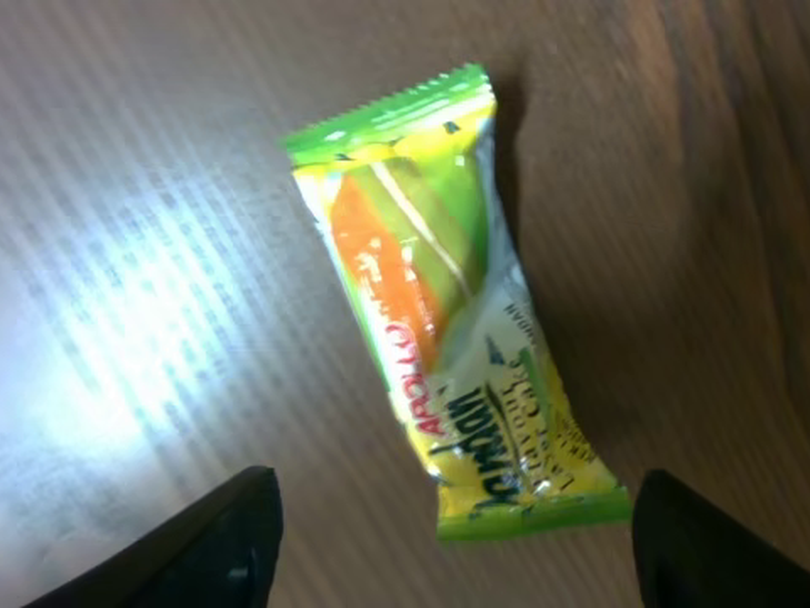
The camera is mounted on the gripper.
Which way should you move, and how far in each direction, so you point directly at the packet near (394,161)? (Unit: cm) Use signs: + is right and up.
[-1.3, +4.5]

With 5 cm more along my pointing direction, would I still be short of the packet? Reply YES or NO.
YES.

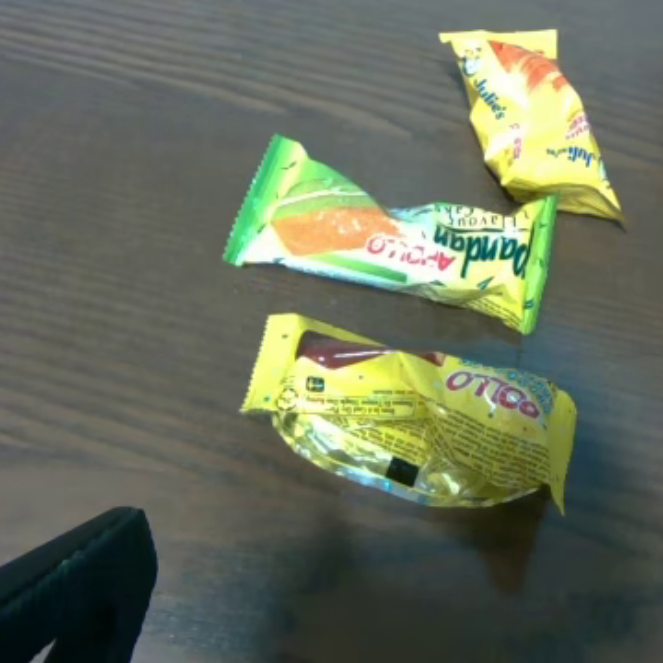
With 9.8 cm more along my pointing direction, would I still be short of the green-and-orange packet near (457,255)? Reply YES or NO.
YES.

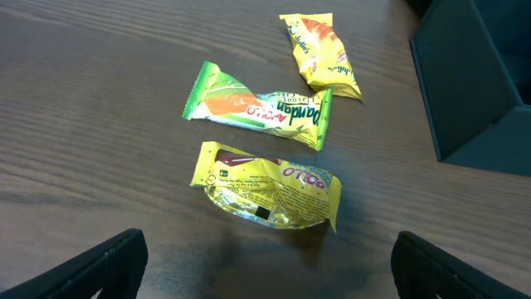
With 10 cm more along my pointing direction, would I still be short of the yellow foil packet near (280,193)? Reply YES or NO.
NO.

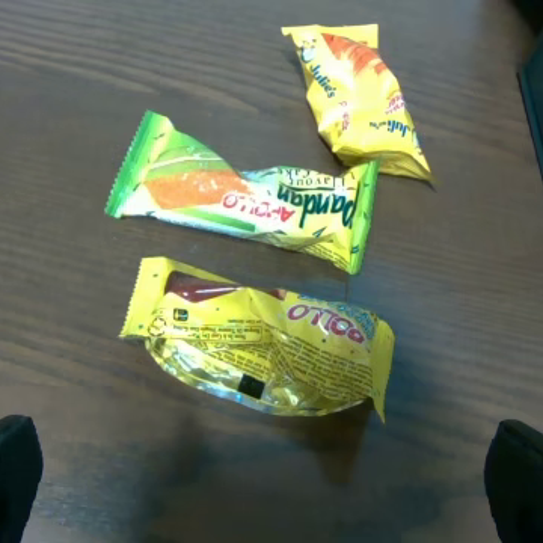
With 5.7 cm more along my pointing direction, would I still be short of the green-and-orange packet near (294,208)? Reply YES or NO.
YES.

